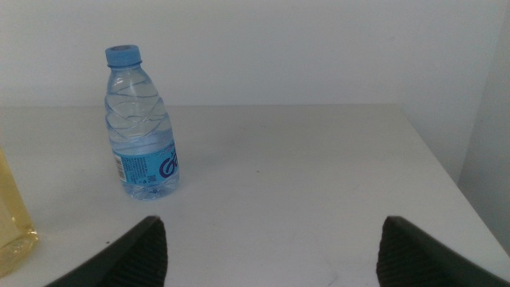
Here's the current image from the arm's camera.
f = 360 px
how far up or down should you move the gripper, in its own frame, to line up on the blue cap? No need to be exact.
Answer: up 31 mm
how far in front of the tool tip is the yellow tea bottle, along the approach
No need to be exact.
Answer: 177 mm
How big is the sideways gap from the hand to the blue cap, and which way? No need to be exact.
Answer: left 131 mm
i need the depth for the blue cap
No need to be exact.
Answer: 338 mm
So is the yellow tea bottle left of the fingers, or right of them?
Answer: left
